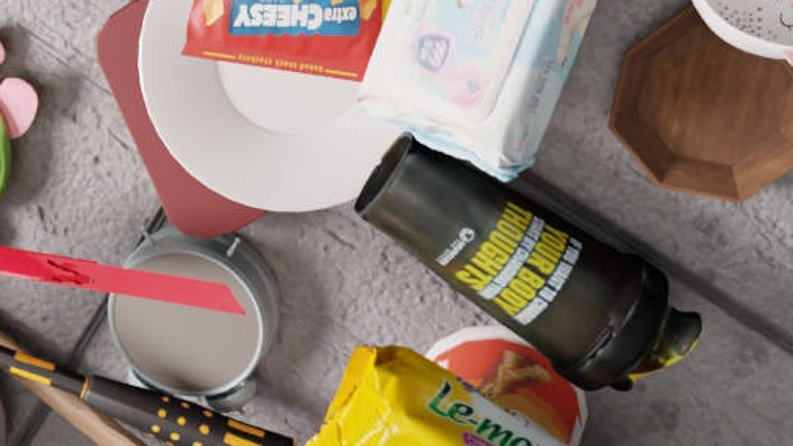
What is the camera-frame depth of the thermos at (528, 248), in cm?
93.9
